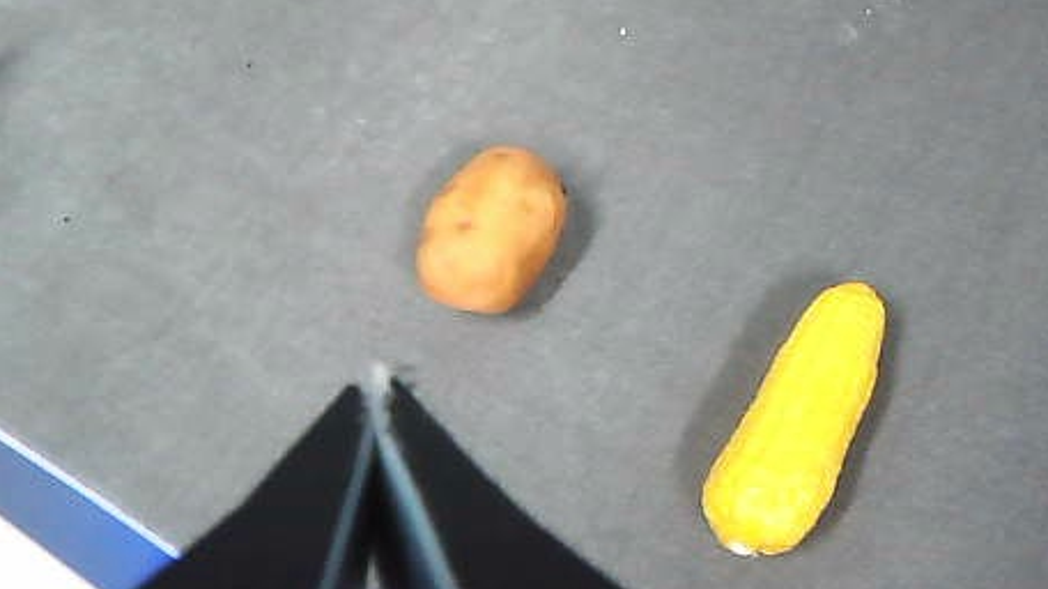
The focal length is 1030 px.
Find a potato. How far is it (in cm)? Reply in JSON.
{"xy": [492, 228], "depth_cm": 48.2}
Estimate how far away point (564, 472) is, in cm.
46.9
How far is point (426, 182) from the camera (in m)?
0.568
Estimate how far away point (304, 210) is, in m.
0.571
